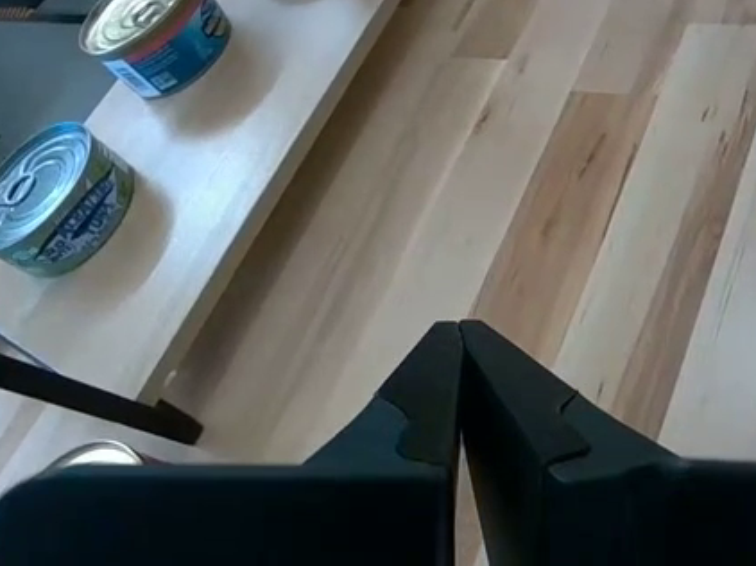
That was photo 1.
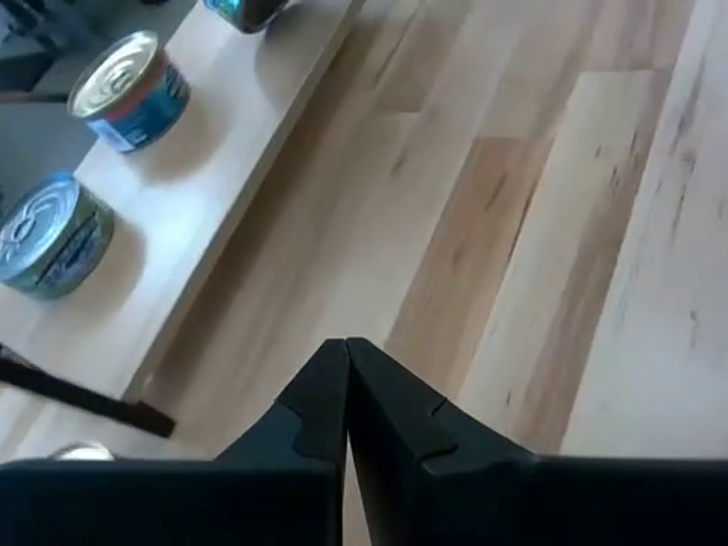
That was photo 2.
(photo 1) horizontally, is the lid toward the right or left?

left

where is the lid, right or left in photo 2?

left

